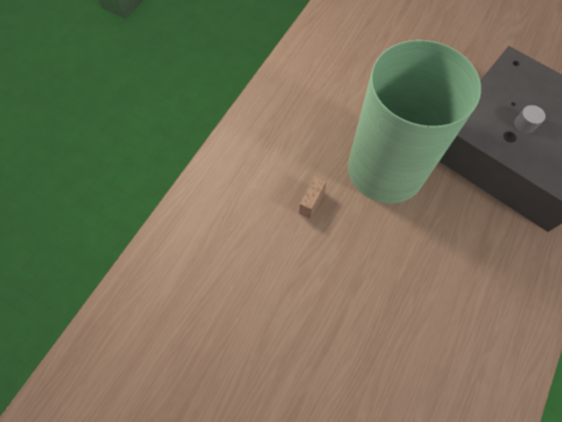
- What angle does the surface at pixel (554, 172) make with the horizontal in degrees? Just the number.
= 0
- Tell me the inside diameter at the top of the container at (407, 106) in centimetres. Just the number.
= 12.6
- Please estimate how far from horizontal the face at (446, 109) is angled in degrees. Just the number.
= 90
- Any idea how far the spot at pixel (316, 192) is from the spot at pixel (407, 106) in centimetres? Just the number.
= 18.8
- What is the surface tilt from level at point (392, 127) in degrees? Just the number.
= 90
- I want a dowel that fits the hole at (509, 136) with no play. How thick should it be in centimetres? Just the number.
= 2.0
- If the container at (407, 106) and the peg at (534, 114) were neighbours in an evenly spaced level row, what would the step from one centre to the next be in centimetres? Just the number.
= 19.4
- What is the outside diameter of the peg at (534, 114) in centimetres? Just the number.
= 3.1
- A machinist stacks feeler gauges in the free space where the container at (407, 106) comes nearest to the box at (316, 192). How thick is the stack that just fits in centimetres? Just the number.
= 4.8
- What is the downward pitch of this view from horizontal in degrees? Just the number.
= 67
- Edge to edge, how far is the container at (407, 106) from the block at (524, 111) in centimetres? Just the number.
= 1.2
